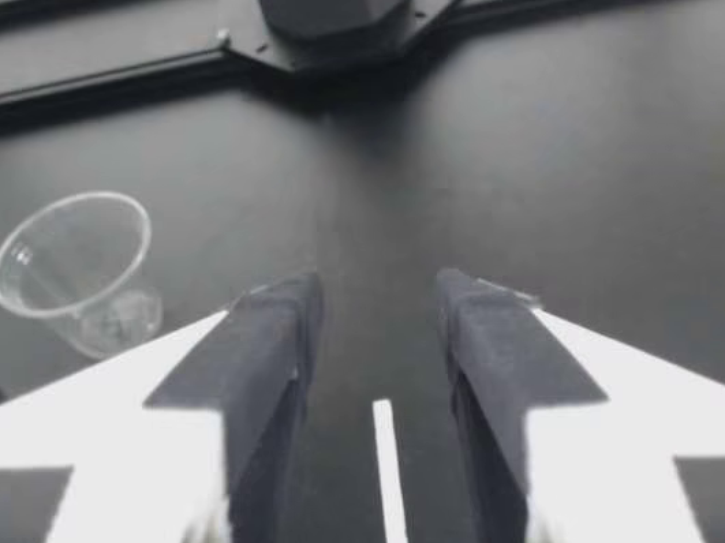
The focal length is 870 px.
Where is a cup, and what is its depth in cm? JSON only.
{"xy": [73, 266], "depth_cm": 54.2}
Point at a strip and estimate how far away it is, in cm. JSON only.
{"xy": [389, 486], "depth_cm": 43.7}
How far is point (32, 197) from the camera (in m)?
0.62
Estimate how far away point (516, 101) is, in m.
0.60
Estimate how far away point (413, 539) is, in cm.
41.8
